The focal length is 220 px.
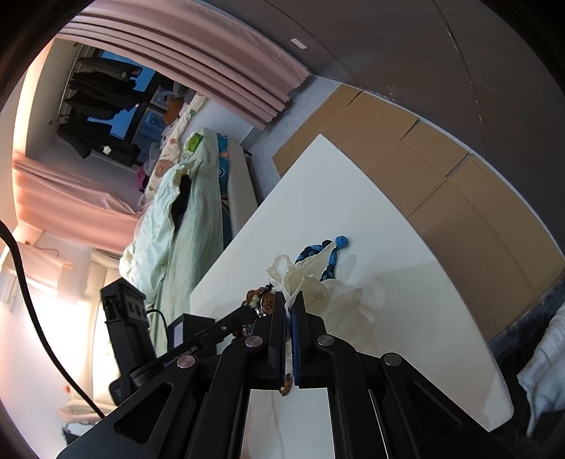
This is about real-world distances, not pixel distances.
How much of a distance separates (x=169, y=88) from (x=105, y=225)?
1.515 m

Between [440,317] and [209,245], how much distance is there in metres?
0.638

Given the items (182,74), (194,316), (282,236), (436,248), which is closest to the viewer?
(282,236)

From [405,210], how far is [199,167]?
2.940 feet

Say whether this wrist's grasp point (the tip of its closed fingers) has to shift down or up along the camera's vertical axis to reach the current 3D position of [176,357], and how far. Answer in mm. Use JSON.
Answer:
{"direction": "down", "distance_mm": 54}

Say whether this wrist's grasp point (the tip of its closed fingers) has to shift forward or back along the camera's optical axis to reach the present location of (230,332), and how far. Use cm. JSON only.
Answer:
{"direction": "forward", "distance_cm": 7.7}

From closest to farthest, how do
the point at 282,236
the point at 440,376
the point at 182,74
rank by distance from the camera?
the point at 440,376
the point at 282,236
the point at 182,74

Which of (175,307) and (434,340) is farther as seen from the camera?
(175,307)

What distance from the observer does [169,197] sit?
802 mm

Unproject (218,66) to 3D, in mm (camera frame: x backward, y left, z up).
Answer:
(-1020, 441, 1156)

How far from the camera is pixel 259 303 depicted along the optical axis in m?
0.239

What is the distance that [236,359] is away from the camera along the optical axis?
6.8 cm

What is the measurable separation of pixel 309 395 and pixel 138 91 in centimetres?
262.1

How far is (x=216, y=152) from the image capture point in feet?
3.809

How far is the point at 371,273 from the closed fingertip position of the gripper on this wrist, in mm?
79

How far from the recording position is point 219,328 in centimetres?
19.8

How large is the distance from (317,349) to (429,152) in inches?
29.59

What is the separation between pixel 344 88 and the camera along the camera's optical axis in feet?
3.279

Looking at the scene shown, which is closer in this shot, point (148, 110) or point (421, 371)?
point (421, 371)

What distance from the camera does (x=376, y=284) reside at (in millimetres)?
160

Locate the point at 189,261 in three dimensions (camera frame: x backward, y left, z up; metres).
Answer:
(-0.583, 0.275, -0.053)

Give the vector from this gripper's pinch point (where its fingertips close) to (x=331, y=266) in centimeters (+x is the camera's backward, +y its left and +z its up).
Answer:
(-6.8, -4.1, 1.5)

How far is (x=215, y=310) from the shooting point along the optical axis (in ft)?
1.166

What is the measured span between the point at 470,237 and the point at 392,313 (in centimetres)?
49.1

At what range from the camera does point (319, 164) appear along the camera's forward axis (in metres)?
0.257

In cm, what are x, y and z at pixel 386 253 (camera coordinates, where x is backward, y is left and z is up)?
(-16.0, -8.0, -0.8)

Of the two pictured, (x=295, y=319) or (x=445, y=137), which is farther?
(x=445, y=137)
